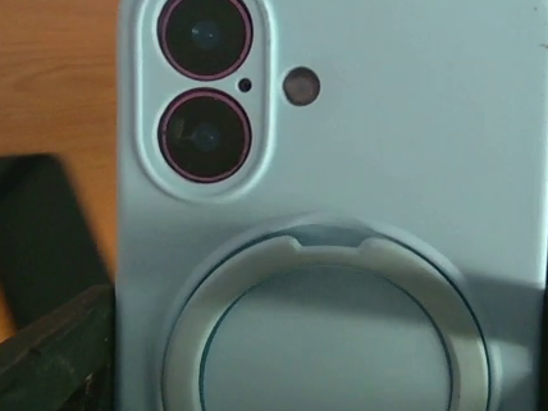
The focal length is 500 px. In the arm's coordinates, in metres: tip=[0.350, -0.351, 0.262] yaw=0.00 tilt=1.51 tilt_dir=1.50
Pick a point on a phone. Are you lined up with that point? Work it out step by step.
Phone: at (338, 106)
Where the gripper would land if lowered straight down: (325, 316)
Gap right in the picture ~ -0.029 m (as if seen from straight overhead; perspective puts the point's pixel right of the landing spot)
Gap up in the picture ~ 0.005 m
Picture right, in the arm's axes = (cos(yaw), sin(yaw)) = (cos(0.00), sin(0.00)) = (1.000, 0.000)
Picture up, in the arm's axes = (-sin(yaw), cos(yaw)) = (0.000, 1.000)
Move = gap right * picture right + gap up * picture up = -0.029 * (1.000, 0.000) + 0.005 * (0.000, 1.000) = (-0.029, 0.005) m
Goal = tip + move = (0.350, -0.351) + (-0.029, 0.005) = (0.321, -0.346) m
Length of the move = sqrt((-0.029)**2 + 0.005**2) = 0.029 m
Lined up (within 0.02 m)? 0.029 >= 0.02, so no
